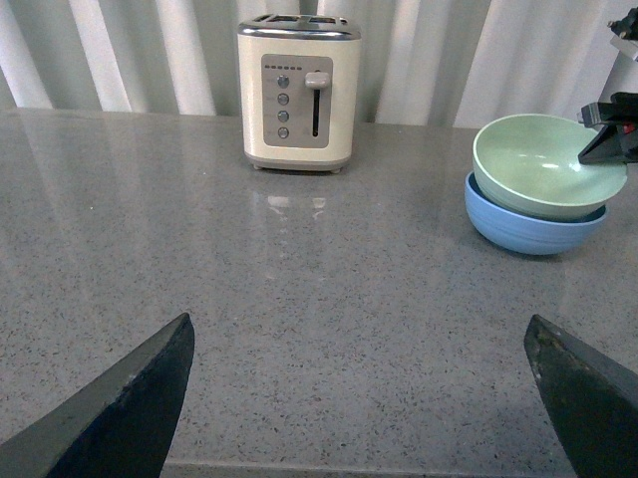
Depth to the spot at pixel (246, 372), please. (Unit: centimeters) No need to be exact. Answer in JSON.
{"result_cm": 26}
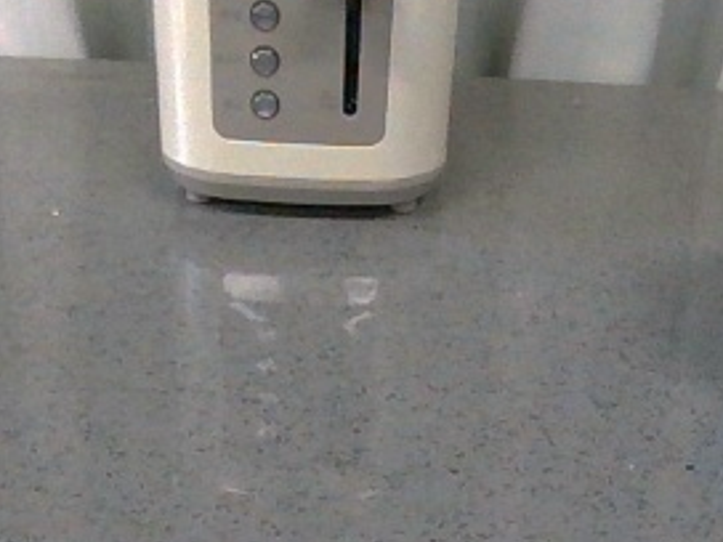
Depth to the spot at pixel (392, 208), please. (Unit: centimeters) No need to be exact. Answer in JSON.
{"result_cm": 57}
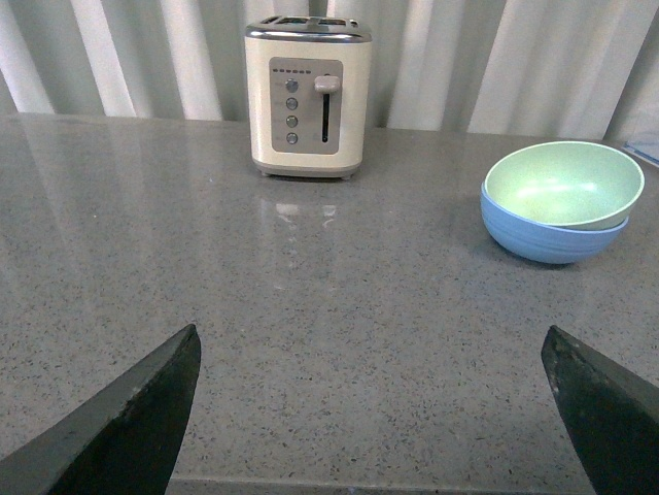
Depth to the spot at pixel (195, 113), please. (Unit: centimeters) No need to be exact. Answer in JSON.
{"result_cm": 77}
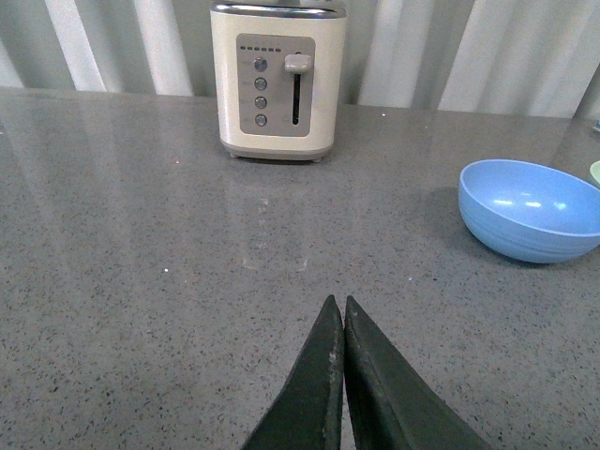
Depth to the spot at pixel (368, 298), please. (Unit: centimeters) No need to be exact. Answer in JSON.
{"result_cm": 29}
